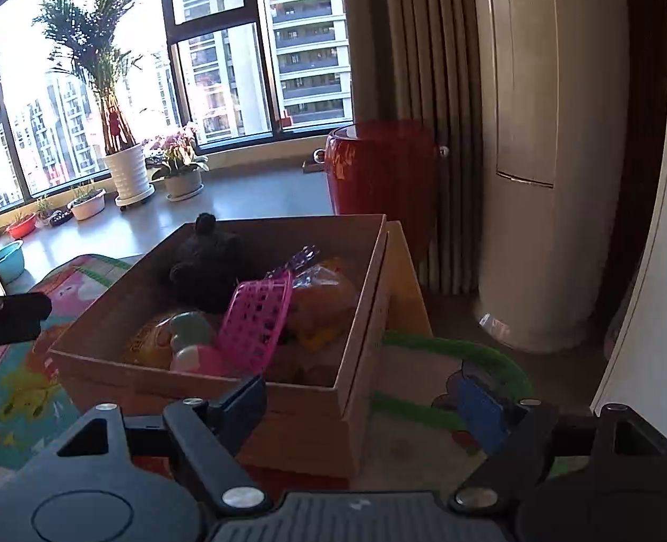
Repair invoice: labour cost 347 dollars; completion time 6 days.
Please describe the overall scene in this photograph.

An open cardboard box filled with assorted items, including a bright pink perforated plastic piece, rests on a colourful mat in a room. Behind it, potted plants stand near large windows that look out on tall buildings, with a red barrel-shaped object beside a curtain. Dark gripper parts are visible along the bottom of the view.

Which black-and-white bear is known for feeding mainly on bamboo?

The giant panda

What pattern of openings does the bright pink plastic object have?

A grid of small holes

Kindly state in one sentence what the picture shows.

The picture shows a dark gripper in front of an open box of assorted objects in a room with large windows and potted plants.

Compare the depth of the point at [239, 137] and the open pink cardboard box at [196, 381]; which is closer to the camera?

the open pink cardboard box at [196, 381]

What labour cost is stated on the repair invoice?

347 dollars

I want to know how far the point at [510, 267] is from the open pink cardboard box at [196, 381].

~84 cm

